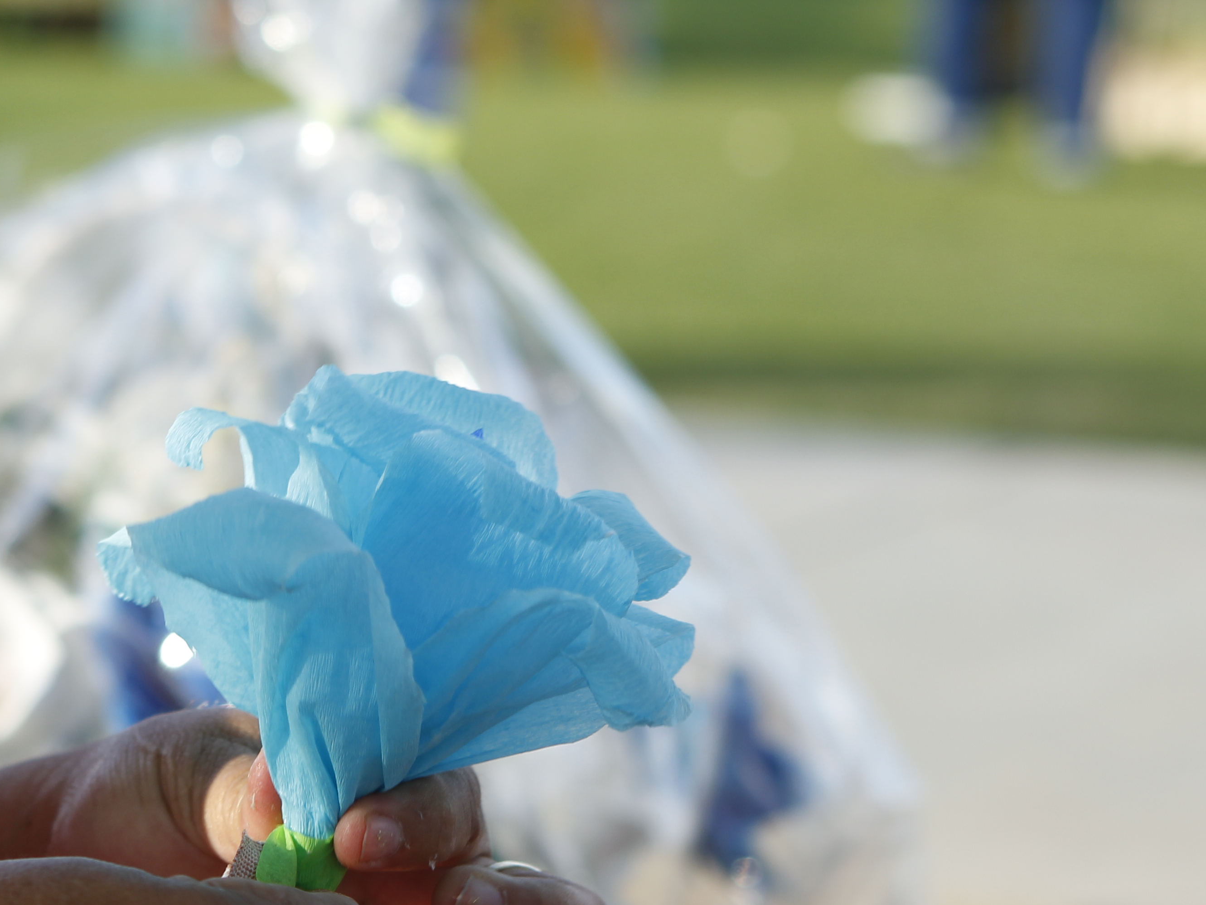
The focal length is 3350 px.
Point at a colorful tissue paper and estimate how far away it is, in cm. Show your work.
Position in the image: (407, 593)
Edge pixels: (106, 541), (693, 639)
Size in the image = √((693 - 106)² + (639 - 541)²) = 595 px
Actual size ≈ 11.5 cm
Depth = focal length · actual size / size in the image = 3350 · 11.5 / 595 = 64.7 cm
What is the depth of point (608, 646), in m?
0.65
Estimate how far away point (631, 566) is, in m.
0.65
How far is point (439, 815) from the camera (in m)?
0.66
